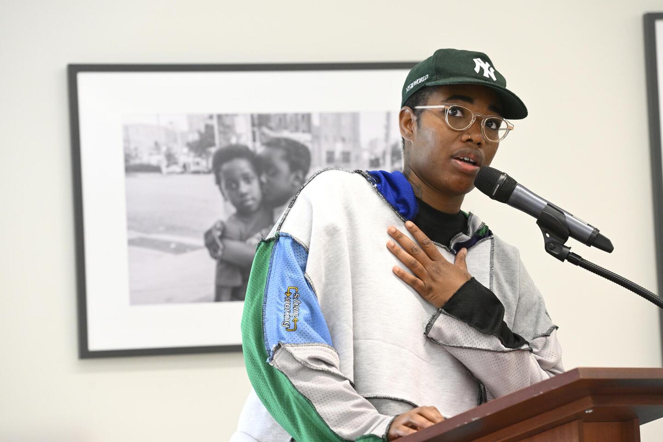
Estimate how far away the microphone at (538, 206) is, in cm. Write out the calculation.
Edges: (478, 173), (610, 252)
Physical size across the line of sight ≈ 28.2 cm
Apparent size = √((610 - 478)² + (252 - 173)²) = 154 px
Focal length ≈ 1980 px
Distance = focal length × physical size / apparent size = 1980 × 28.2 / 154 = 362.6 cm
